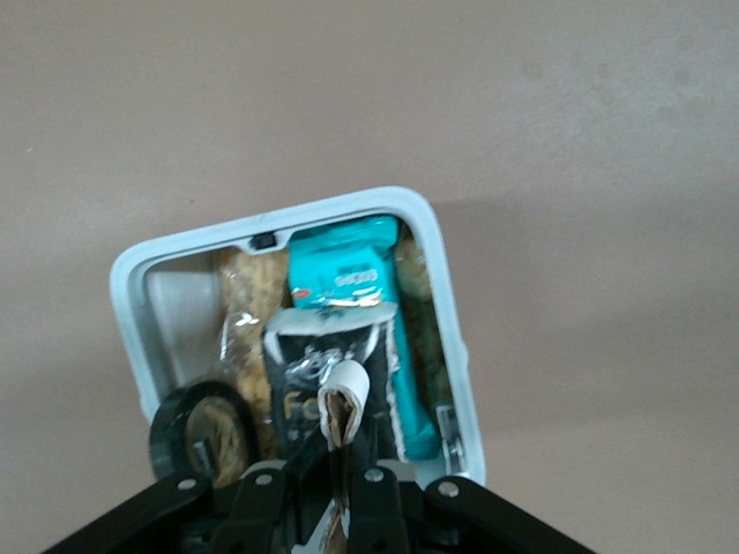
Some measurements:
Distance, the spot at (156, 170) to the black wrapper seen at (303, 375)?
21.6 cm
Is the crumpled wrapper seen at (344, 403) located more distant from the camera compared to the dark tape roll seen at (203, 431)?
no
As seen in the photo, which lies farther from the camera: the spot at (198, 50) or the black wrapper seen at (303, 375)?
the spot at (198, 50)
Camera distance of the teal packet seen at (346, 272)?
19.8 cm
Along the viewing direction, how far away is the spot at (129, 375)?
33.2 cm
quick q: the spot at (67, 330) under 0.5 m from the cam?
yes
